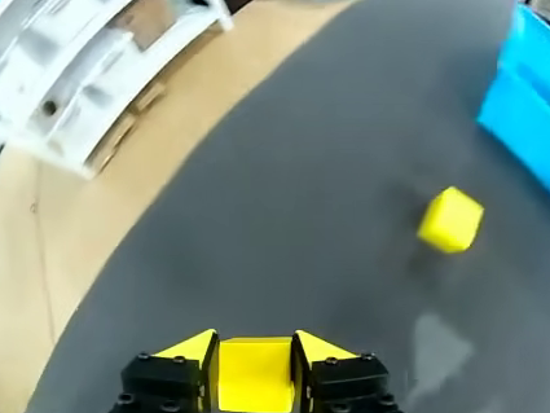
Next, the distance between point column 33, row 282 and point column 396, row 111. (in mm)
~1877mm
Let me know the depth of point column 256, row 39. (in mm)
~1209mm
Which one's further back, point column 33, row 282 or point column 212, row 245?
point column 33, row 282
